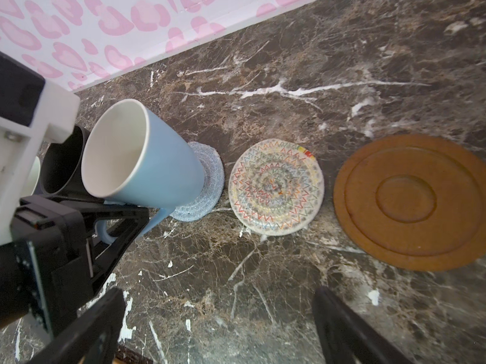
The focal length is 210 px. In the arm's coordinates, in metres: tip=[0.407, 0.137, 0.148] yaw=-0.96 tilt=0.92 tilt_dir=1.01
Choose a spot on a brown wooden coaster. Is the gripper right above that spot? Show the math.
Brown wooden coaster: pixel (419, 203)
Spot straight below the gripper: (275, 278)
Offset right in the image ≈ 0.127 m
Offset up in the image ≈ 0.055 m
Image right, in the arm's axes = (cos(yaw), sin(yaw)) = (cos(-0.96), sin(-0.96)) = (0.574, -0.819)
Image up, in the arm's axes = (-sin(yaw), cos(yaw)) = (0.819, 0.574)
Move = offset right × image right + offset up × image up = 0.127 × (0.574, -0.819) + 0.055 × (0.819, 0.574) = (0.118, -0.072) m
New position = tip + move = (0.407, 0.137) + (0.118, -0.072) = (0.525, 0.065) m
Distance to move = √(0.118² + (-0.072)²) = 0.138 m
Lined up (within 0.02 m)? 0.138 ≥ 0.02, so no
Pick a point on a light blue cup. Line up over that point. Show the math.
Light blue cup: pixel (140, 164)
Spot straight below the gripper: (275, 278)
Offset right in the image ≈ -0.063 m
Offset up in the image ≈ 0.078 m
Image right, in the arm's axes = (cos(yaw), sin(yaw)) = (cos(-0.96), sin(-0.96)) = (0.574, -0.819)
Image up, in the arm's axes = (-sin(yaw), cos(yaw)) = (0.819, 0.574)
Move = offset right × image right + offset up × image up = -0.063 × (0.574, -0.819) + 0.078 × (0.819, 0.574) = (0.028, 0.096) m
New position = tip + move = (0.407, 0.137) + (0.028, 0.096) = (0.435, 0.233) m
Distance to move = √(0.028² + 0.096²) = 0.100 m
Lined up already (within 0.02 m)? 0.100 ≥ 0.02, so no
